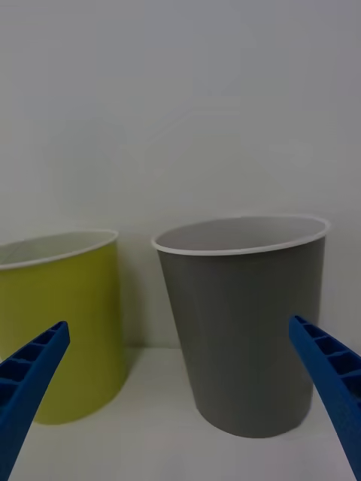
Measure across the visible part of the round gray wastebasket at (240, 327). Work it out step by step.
True size: about 28.6 cm
Opposite edges: (240, 215), (240, 436)
Apparent size = 436 - 215 = 221 px
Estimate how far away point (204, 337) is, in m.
0.32
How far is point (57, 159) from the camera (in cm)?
48.8
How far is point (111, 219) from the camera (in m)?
0.49
